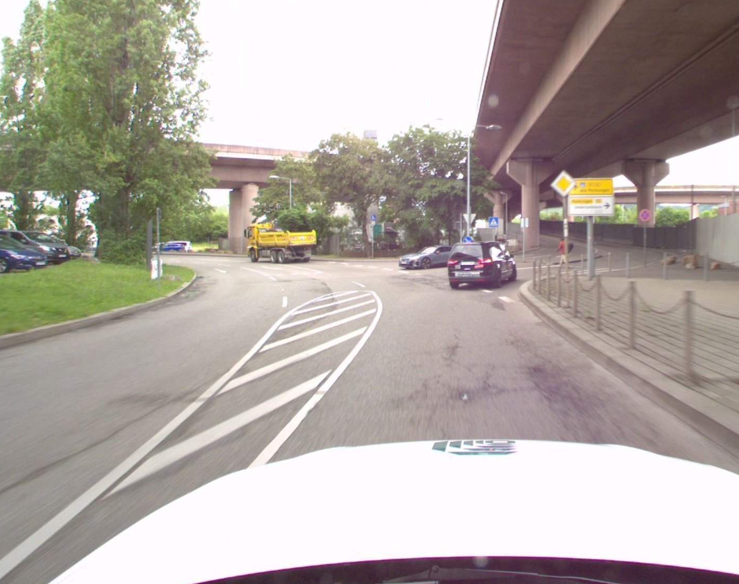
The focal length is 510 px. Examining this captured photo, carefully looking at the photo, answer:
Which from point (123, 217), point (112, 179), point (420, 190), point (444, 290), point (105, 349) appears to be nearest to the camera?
point (105, 349)

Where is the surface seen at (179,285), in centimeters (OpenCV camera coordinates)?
(-757, -34, 2308)

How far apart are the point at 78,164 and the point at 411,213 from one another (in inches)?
941

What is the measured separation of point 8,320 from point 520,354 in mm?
10229

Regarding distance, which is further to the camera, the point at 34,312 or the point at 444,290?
the point at 444,290

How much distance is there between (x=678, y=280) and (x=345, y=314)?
1087 cm

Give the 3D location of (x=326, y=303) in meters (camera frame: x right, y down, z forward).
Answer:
(-1.14, 0.30, 15.78)

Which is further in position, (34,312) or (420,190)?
(420,190)

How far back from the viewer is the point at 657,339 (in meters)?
6.66

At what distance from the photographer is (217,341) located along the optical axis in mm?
9932

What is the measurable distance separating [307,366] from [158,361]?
2.48m

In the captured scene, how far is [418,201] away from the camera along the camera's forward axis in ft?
144

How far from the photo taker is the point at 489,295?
15651 mm

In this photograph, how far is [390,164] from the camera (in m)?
46.5

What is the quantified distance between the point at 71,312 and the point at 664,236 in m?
49.0

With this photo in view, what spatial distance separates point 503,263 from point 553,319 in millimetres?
9767

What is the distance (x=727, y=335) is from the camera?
641 cm

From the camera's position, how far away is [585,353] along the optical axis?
6.93 m

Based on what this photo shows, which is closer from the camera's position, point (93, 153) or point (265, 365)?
point (265, 365)

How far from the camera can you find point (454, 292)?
17.3m

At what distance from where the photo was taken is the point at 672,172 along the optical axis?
2056 inches

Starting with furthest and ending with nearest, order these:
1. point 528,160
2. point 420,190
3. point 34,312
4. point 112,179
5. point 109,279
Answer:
point 528,160 → point 420,190 → point 112,179 → point 109,279 → point 34,312

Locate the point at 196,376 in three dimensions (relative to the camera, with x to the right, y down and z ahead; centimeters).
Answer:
(-212, 104, 723)
